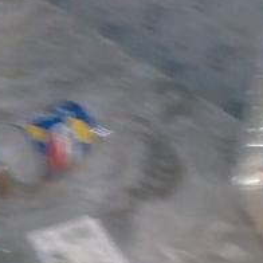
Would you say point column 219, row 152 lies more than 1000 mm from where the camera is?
No.
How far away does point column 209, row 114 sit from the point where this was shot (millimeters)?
Approximately 703 mm.
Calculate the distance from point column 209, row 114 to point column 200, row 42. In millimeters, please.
Approximately 133 mm.
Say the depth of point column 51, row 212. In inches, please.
Approximately 18.9 in.
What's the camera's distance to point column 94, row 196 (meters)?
Approximately 0.515 m.
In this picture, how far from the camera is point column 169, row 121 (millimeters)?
Approximately 660 mm.
